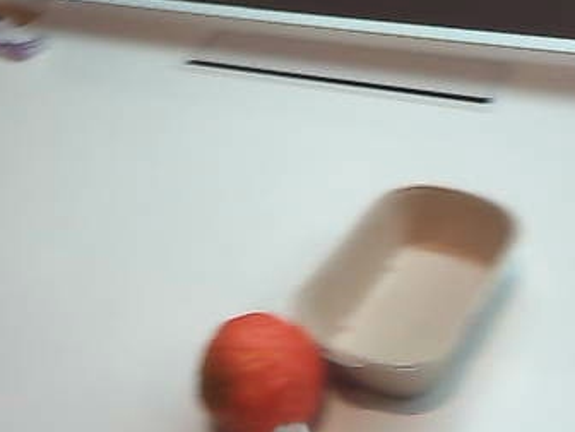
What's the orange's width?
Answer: about 2.9 in
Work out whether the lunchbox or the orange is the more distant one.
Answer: the lunchbox
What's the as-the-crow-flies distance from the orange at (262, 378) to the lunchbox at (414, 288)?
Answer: about 6.8 in
